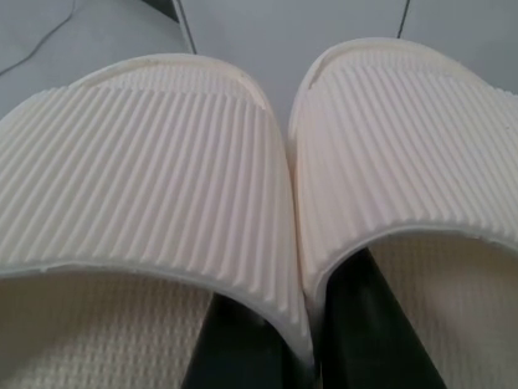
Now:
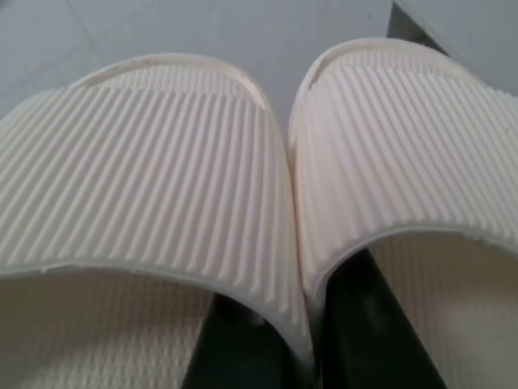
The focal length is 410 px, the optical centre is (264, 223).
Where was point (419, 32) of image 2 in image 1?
hidden
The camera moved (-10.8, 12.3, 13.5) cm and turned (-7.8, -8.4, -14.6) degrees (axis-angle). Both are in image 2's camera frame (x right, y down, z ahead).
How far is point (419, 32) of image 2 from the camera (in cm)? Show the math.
Same point in image 1: hidden, so can't triangulate
Estimated depth ≈ 65.4 cm
